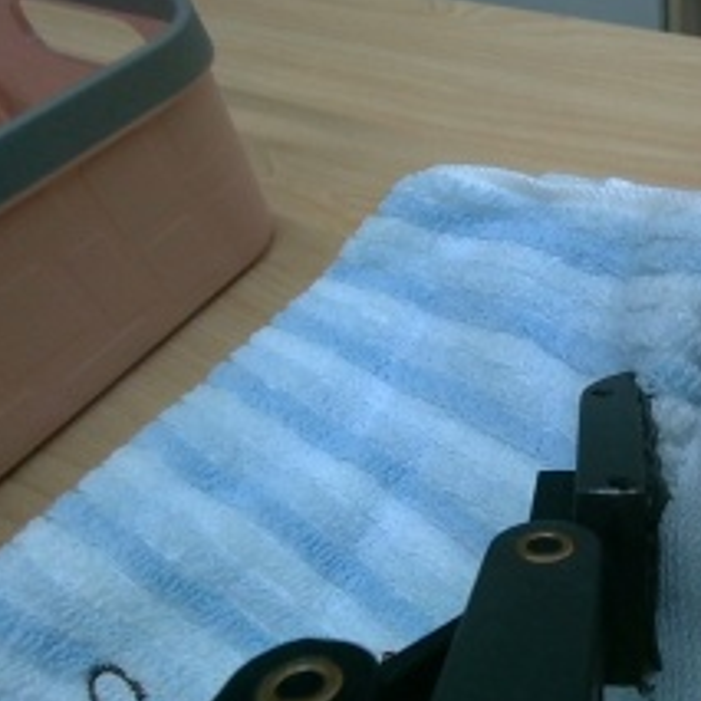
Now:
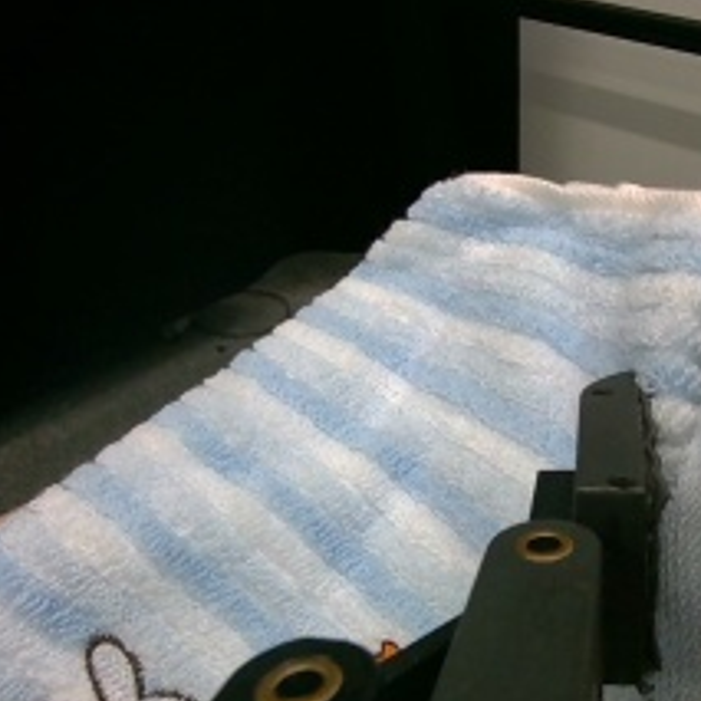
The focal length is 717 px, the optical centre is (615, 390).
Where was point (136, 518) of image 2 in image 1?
moved
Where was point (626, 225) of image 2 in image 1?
moved
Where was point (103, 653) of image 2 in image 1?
moved
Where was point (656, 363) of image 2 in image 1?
moved
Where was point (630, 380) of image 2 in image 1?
moved
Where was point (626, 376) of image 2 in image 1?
moved
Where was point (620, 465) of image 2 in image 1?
on the gripper
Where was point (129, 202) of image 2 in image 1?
out of view
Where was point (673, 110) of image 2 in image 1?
out of view
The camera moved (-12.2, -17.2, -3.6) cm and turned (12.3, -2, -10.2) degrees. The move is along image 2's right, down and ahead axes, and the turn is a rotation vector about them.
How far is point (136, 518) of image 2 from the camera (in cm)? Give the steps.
In image 1: it moved, so can't triangulate
Estimated depth ≈ 11.6 cm
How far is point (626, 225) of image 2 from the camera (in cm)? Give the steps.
In image 1: it moved, so can't triangulate
Estimated depth ≈ 15.4 cm
